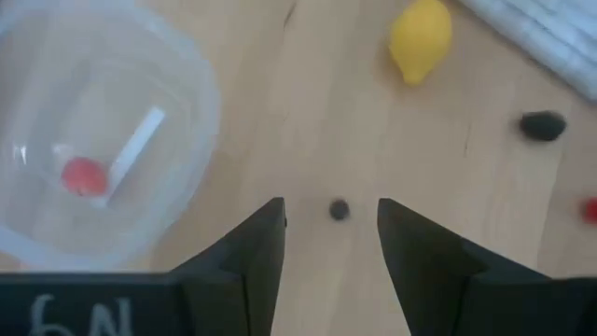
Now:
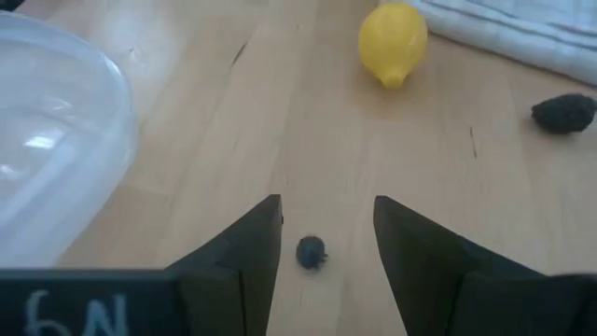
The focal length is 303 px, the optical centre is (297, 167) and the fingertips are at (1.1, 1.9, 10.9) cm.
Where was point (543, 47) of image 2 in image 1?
[559, 53]
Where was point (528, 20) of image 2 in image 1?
[561, 21]
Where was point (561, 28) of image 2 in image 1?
[583, 37]
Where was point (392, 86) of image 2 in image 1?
[411, 83]
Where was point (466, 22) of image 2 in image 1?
[507, 15]
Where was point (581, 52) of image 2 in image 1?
[587, 68]
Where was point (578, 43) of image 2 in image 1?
[588, 57]
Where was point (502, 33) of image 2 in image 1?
[532, 32]
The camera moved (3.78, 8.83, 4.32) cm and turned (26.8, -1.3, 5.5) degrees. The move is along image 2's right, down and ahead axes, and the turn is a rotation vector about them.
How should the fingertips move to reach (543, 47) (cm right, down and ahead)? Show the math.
In image 1: (559, 53)
Lens distortion: small
Without the rotation = (559, 53) rotated by (-26.8, 1.3, -5.5) degrees = (546, 176)
Parallax in y = 176 − 47 = 129 px
Pixels from centre = 176 − 167 = 9 px
Depth = (focal length × move down − pixels from centre × move ahead) ÷ parallax = (303 × 8.83 − 9 × 4.32) ÷ 129 = (2675.49 − 38.88) ÷ 129 = 2636.61 ÷ 129 = 20.4 cm
Right of the camera ≈ 16.8 cm
Down from the camera ≈ -8.3 cm
Offset = (right, down, depth) − fingertips = (16.8, -8.3, 20.4) − (1.1, 1.9, 10.9) = (15.7, -10.2, 9.5) cm
Would closing now pinch that exact spot? no
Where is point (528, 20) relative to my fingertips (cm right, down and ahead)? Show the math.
In image 1: (561, 21)
Lens distortion: small
Without the rotation = (561, 21) rotated by (-26.8, 1.3, -5.5) degrees = (534, 150)
Parallax in y = 150 − 20 = 130 px
Pixels from centre = 150 − 167 = -17 px
Depth = (focal length × move down − pixels from centre × move ahead) ÷ parallax = (303 × 8.83 − (-17) × 4.32) ÷ 130 = (2675.49 − (-73.44)) ÷ 130 = 2748.93 ÷ 130 = 21.1 cm
Right of the camera ≈ 16.3 cm
Down from the camera ≈ -10.5 cm
Offset = (right, down, depth) − fingertips = (16.3, -10.5, 21.1) − (1.1, 1.9, 10.9) = (15.2, -12.4, 10.2) cm
Would closing now pinch that exact spot? no
